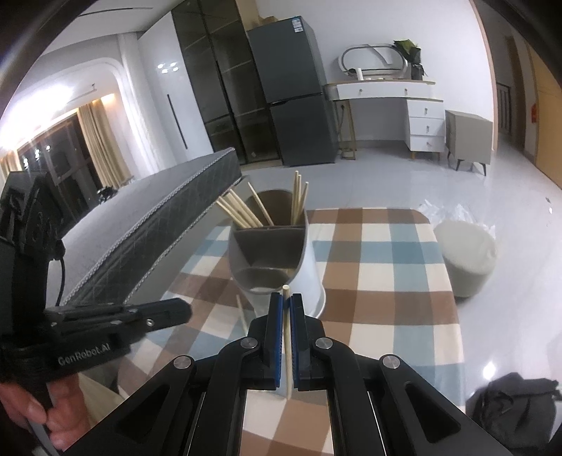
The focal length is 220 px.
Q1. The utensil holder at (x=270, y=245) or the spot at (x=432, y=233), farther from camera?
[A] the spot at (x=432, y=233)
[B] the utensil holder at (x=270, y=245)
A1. A

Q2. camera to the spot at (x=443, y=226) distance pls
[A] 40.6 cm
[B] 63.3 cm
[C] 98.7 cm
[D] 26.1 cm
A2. B

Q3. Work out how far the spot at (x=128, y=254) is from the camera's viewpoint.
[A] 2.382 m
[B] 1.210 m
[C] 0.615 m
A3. C

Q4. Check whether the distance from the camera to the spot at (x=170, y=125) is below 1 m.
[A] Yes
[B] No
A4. B

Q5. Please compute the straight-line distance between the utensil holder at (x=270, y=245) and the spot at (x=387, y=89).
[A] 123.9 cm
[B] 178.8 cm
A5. B

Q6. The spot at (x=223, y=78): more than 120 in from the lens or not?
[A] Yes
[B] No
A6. B

